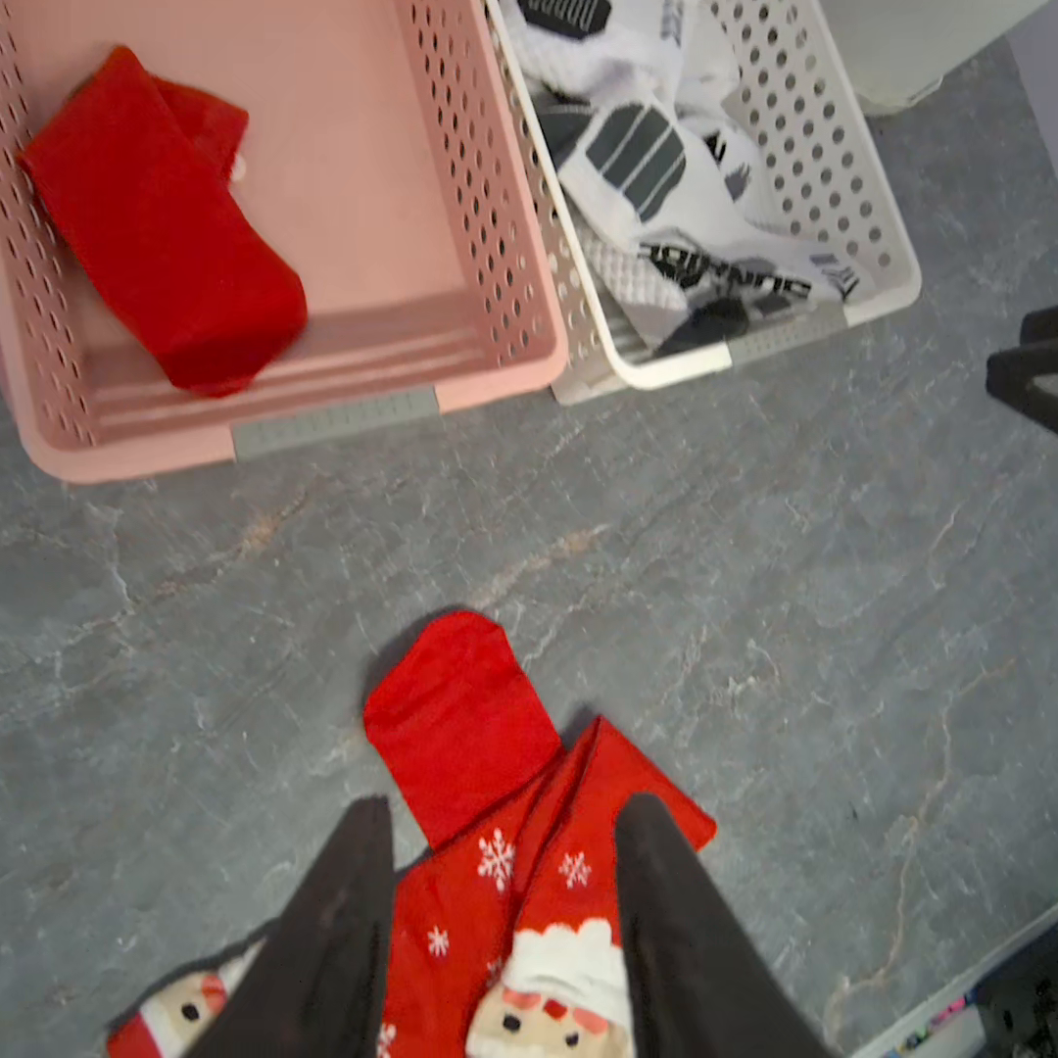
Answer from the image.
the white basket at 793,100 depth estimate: 0.403 metres
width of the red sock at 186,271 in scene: 0.074 metres
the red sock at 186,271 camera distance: 0.308 metres
